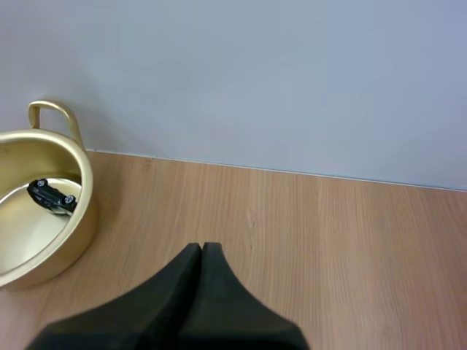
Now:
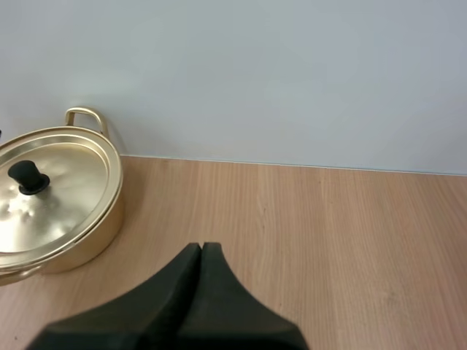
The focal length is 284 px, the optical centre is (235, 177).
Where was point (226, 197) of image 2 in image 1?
[213, 206]
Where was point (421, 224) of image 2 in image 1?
[424, 248]
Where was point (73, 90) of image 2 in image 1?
[37, 80]
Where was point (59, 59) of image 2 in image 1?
[15, 44]
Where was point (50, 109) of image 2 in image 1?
[14, 99]
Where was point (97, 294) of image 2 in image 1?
[64, 315]
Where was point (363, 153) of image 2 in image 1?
[367, 164]
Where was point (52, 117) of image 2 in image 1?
[17, 108]
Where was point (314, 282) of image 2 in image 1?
[303, 310]
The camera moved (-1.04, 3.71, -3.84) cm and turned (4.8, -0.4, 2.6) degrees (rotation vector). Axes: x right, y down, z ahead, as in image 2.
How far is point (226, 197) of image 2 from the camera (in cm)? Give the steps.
Match in image 1: (213, 206)
Lens distortion: small
Corrected for the turn = (213, 206) rotated by (-4.8, 0.4, -2.6) degrees = (217, 231)
Parallax in y = 231 - 197 = 34 px
Pixels from centre = 231 - 177 = 54 px
Depth = (focal length × move down - pixels from centre × move ahead) / parallax = (284 × 3.71 - 54 × (-3.84)) / 34 = (1053.64 - (-207.36)) / 34 = 1261 / 34 = 37.1 cm
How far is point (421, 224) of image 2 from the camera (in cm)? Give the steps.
Match in image 1: (424, 248)
Lens distortion: small
Corrected for the turn = (424, 248) rotated by (-4.8, 0.4, -2.6) degrees = (435, 265)
Parallax in y = 265 - 224 = 41 px
Pixels from centre = 265 - 177 = 88 px
Depth = (focal length × move down - pixels from centre × move ahead) / parallax = (284 × 3.71 - 88 × (-3.84)) / 41 = (1053.64 - (-337.92)) / 41 = 1391.56 / 41 = 33.9 cm
